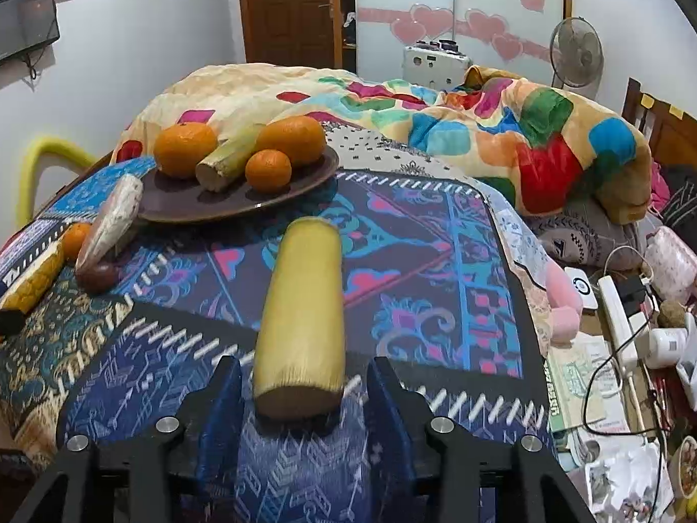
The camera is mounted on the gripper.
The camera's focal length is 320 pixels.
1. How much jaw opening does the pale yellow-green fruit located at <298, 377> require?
~34 mm.
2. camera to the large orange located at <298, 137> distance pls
~238 mm.
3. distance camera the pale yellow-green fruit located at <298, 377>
~103 mm.
